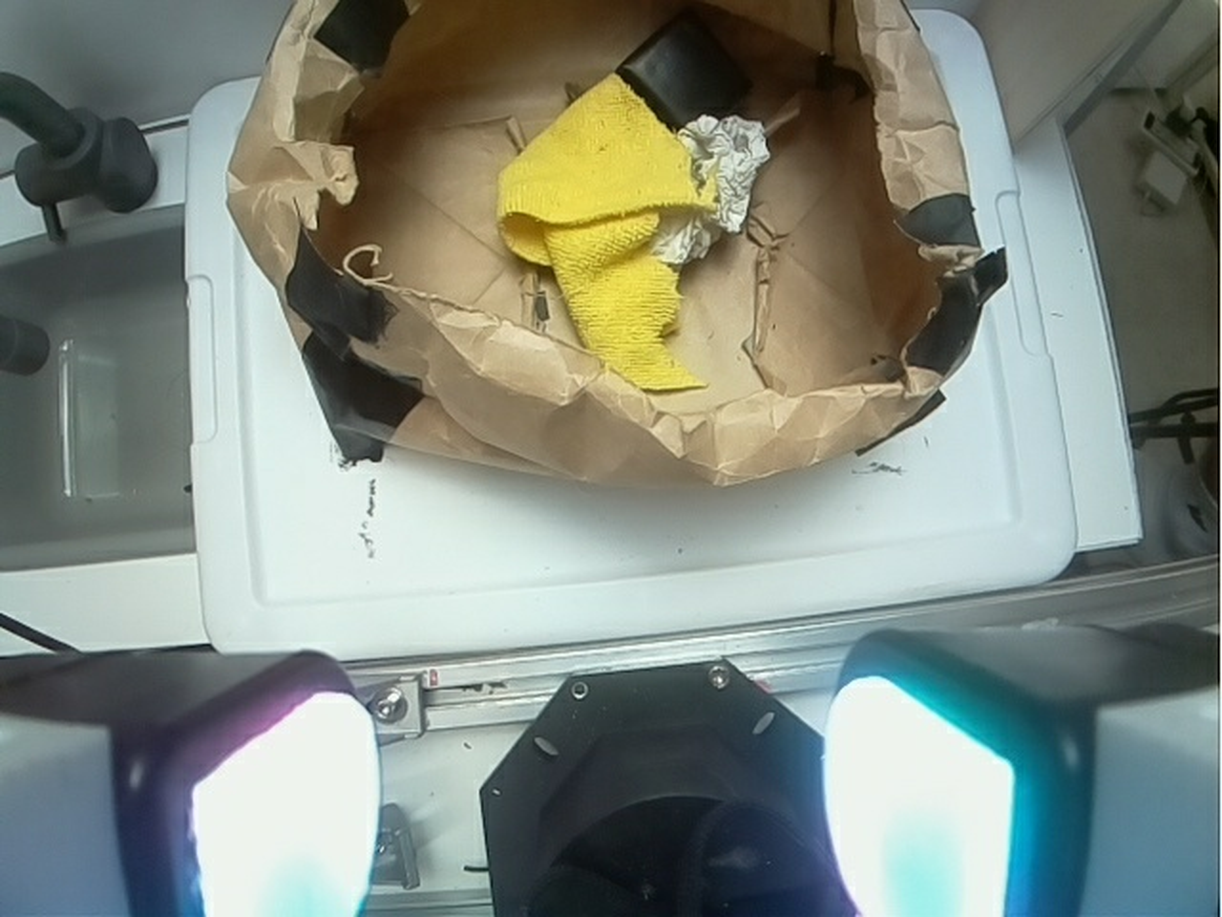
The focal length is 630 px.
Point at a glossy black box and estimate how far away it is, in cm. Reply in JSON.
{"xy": [686, 65], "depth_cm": 28.1}
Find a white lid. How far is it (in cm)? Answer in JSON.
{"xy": [571, 554], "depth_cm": 30.7}
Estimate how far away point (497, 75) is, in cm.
30.0
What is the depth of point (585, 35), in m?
0.292
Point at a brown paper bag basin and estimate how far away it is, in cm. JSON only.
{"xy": [556, 394], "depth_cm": 18.8}
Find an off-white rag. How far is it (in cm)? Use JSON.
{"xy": [709, 184], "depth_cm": 27.6}
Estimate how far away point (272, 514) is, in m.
0.311
